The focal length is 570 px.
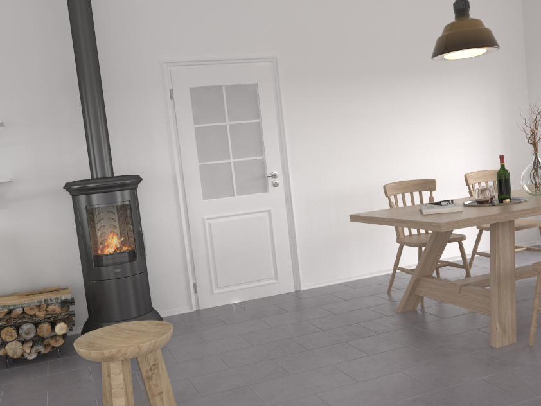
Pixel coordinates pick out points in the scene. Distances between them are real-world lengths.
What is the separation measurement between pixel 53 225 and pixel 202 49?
72.9 inches

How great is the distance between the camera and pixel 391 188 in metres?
4.61

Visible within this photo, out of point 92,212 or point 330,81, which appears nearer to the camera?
point 92,212

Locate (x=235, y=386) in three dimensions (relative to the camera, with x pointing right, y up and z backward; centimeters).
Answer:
(-19, -98, -301)

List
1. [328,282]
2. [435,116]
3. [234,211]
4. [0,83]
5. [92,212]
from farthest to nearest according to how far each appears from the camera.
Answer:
[435,116] → [328,282] → [234,211] → [0,83] → [92,212]

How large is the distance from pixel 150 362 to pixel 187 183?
2.37 metres

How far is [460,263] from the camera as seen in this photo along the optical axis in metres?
5.56

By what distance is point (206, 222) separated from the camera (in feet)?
15.7

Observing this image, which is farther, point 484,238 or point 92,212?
point 484,238

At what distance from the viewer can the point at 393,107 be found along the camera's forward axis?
17.7 feet

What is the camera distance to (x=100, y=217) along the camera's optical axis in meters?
3.91

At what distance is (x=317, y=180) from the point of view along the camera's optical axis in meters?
5.13

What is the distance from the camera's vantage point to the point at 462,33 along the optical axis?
3.49 m

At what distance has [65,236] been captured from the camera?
4.38m

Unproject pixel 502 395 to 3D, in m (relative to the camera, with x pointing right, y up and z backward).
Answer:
(1.05, -0.87, -2.58)

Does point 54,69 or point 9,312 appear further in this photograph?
point 54,69

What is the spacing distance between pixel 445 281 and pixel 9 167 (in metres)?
3.24

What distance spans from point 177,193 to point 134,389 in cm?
192

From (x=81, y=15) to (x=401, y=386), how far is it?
317 cm

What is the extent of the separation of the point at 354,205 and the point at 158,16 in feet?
7.76

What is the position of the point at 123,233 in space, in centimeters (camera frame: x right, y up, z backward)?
(-103, -21, -397)

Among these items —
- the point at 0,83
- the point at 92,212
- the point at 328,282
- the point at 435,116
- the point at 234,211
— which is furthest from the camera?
the point at 435,116

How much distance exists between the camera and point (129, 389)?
241cm
